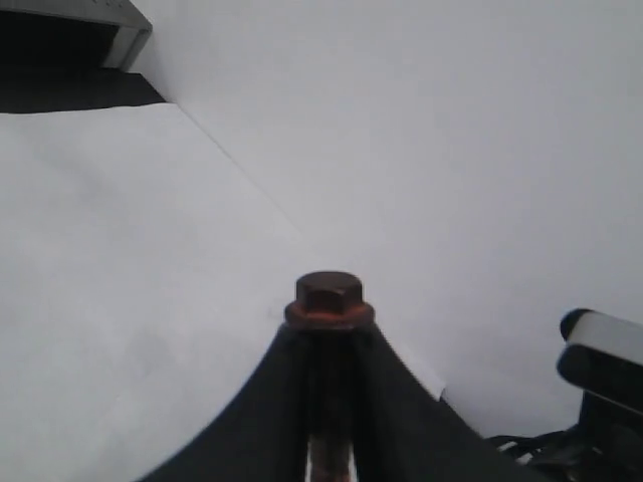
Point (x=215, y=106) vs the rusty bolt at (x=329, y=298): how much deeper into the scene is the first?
21.5 inches.
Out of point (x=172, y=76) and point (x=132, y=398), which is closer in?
Point (x=132, y=398).
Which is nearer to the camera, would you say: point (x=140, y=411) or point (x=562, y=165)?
Point (x=140, y=411).
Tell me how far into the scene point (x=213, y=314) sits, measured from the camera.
19.4 inches.
